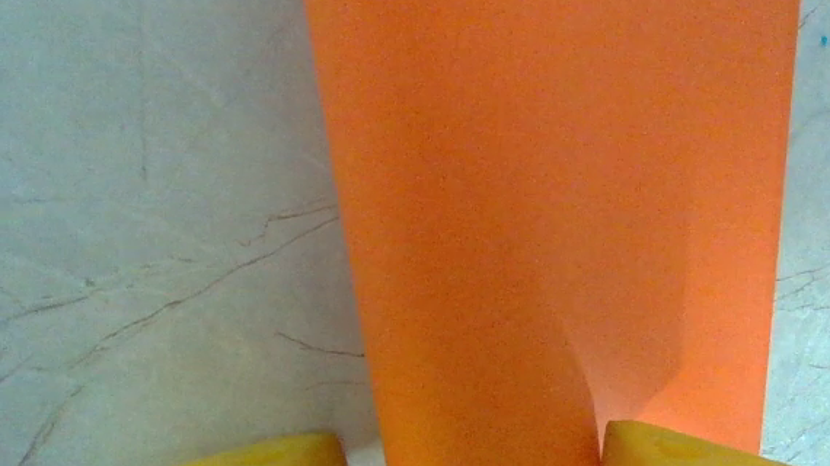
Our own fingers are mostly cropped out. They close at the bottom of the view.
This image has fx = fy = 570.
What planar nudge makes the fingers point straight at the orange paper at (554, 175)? right by 14 mm; up by 42 mm
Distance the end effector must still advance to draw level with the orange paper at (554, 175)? 15 mm
